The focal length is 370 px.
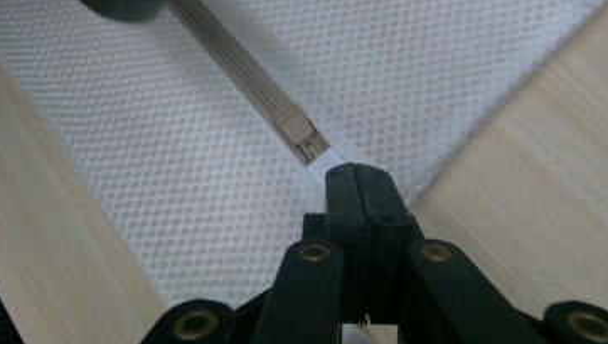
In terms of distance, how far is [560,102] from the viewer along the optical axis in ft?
0.434

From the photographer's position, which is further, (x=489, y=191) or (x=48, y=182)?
(x=48, y=182)

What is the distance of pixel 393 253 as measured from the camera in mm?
72

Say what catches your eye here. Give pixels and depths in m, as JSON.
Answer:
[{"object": "slider", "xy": [297, 129], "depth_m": 0.143}]

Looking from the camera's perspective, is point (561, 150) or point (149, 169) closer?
point (561, 150)

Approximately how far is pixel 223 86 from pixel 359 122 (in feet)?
0.191

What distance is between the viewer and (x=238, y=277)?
13.5 cm

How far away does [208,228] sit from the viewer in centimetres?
14.1

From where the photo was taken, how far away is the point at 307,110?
14.5cm

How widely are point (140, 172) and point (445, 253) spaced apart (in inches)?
4.91

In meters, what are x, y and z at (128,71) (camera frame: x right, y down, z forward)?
(-0.076, -0.043, 0.162)

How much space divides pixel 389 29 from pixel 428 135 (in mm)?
48

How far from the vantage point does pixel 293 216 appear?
137 mm

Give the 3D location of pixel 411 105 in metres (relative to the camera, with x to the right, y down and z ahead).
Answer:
(0.042, -0.026, 0.140)

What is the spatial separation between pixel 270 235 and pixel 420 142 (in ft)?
0.217

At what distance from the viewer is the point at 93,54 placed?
0.167 m

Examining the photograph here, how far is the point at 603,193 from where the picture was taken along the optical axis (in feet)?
0.403
